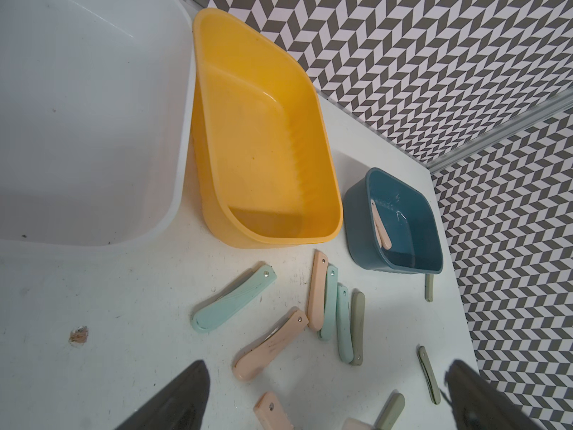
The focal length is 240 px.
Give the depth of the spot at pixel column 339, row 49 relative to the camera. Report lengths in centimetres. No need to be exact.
44 cm
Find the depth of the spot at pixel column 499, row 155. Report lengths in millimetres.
653 mm
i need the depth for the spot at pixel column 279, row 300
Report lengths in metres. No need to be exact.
0.29 m
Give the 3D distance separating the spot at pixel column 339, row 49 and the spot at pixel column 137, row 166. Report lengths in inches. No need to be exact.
15 in
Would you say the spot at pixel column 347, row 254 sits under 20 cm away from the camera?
no
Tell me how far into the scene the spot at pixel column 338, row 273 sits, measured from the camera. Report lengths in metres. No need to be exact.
0.37 m
